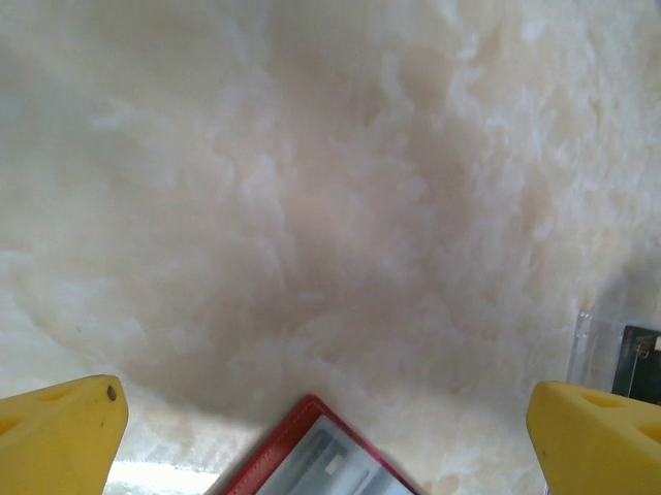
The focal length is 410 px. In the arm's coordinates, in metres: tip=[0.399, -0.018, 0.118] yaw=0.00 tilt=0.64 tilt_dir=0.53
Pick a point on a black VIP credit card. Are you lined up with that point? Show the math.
Black VIP credit card: pixel (638, 363)
Going straight down, the gripper lands at: (201, 298)
Error right in the picture: about 0.346 m
Error up in the picture: about -0.095 m
Picture right, in the arm's axes = (cos(yaw), sin(yaw)) = (cos(0.00), sin(0.00)) = (1.000, 0.000)
Picture up, in the arm's axes = (-sin(yaw), cos(yaw)) = (0.000, 1.000)
Move = error right * picture right + error up * picture up = 0.346 * (1.000, 0.000) + (-0.095) * (0.000, 1.000) = (0.346, -0.095) m
New position = tip + move = (0.399, -0.018) + (0.346, -0.095) = (0.745, -0.113) m
Distance to move = sqrt(0.346^2 + (-0.095)^2) = 0.359 m
Lined up (within 0.02 m)? 0.359 >= 0.02, so no
